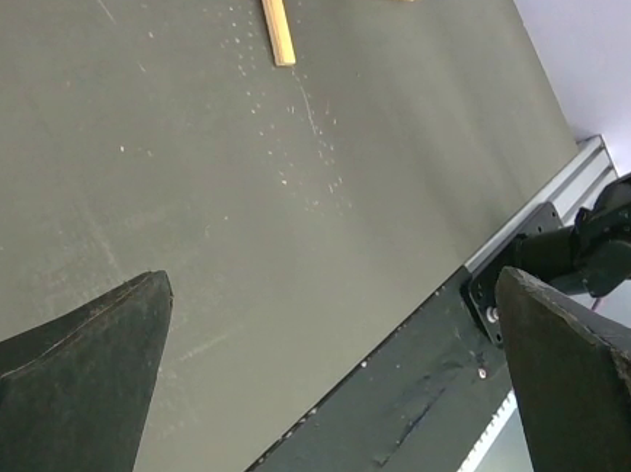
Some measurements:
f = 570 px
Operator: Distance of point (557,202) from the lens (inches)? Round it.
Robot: 25 inches.
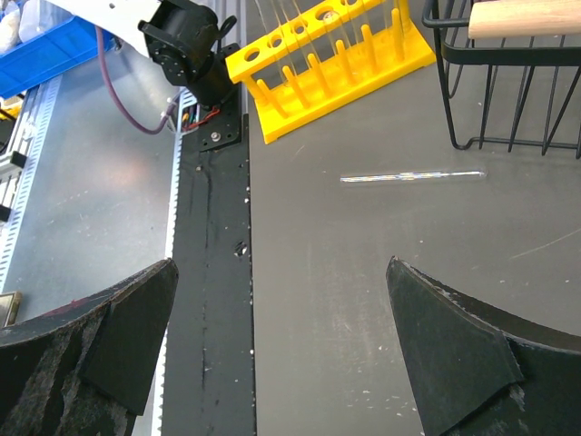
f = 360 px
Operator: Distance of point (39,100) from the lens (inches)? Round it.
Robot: 31 inches.
